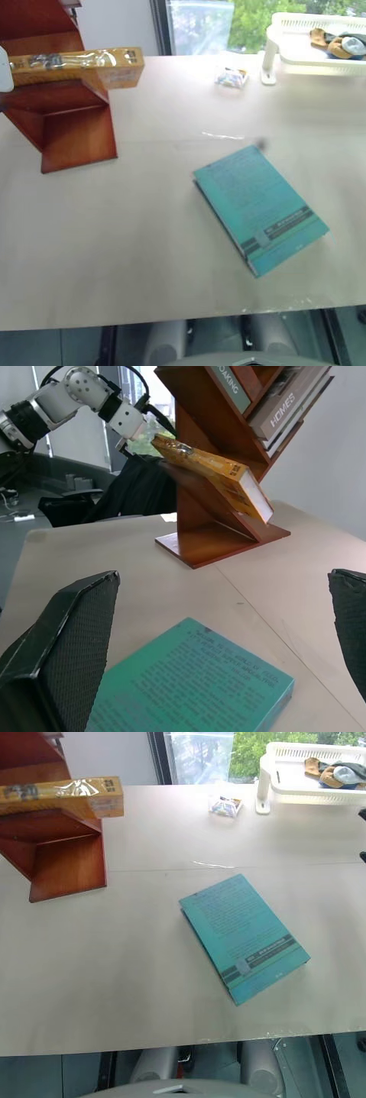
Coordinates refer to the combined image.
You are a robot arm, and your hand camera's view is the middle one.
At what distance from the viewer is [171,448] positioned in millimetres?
551

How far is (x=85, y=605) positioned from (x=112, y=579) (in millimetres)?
25

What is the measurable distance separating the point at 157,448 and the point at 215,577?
0.27m

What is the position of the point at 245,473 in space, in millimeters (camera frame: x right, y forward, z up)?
(99, 470, 120)

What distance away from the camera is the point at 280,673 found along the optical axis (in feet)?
1.04

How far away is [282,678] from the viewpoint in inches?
12.19

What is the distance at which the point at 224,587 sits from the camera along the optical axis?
20.44 inches

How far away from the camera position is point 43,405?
461 millimetres

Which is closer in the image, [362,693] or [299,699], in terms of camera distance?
[362,693]

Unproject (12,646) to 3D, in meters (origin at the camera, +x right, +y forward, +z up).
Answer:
(-0.036, 0.064, -0.021)

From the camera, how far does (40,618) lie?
7.0 cm

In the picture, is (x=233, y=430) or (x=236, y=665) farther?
(x=233, y=430)

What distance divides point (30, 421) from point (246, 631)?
0.45 meters

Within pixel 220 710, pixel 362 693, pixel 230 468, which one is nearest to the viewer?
pixel 362 693

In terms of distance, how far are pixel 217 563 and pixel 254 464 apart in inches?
8.93

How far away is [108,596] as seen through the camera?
94 mm

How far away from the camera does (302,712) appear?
30.3cm
